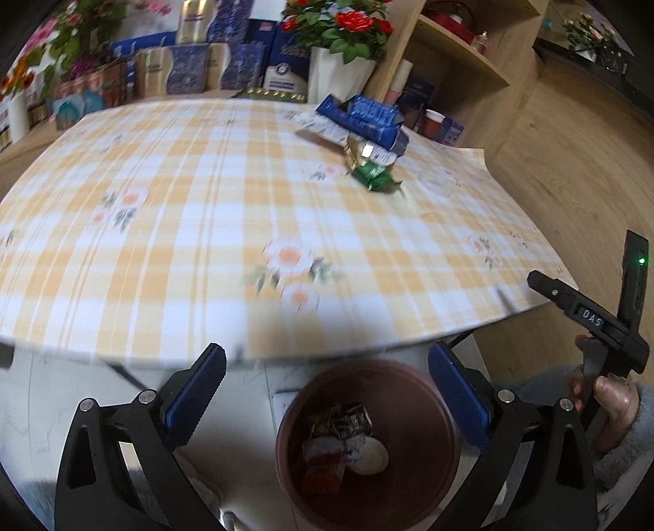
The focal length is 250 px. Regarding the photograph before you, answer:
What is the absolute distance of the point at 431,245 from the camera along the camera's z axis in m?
0.266

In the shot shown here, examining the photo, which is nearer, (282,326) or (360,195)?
(282,326)

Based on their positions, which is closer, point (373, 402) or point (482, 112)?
point (373, 402)

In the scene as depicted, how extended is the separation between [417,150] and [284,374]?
641 mm

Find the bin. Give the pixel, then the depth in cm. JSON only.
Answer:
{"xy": [368, 445], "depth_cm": 39.2}

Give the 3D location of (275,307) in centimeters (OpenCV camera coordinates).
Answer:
(-3.3, 2.4, 16.4)

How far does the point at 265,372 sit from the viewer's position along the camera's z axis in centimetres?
59.2

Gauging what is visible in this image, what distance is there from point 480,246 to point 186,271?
1.152 ft

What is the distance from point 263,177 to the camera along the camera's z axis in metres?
0.256

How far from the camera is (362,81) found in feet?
1.691

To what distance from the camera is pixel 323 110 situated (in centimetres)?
36.1

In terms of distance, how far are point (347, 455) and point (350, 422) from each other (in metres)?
0.065

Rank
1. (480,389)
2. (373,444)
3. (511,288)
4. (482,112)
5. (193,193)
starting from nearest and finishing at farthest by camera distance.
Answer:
(480,389) < (193,193) < (511,288) < (373,444) < (482,112)

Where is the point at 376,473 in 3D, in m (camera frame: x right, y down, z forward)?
(0.096, 0.379, 0.352)

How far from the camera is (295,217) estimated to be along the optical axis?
0.228 metres

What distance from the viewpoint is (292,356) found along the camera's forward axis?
146mm

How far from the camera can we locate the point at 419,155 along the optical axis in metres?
0.486

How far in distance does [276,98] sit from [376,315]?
71.6cm
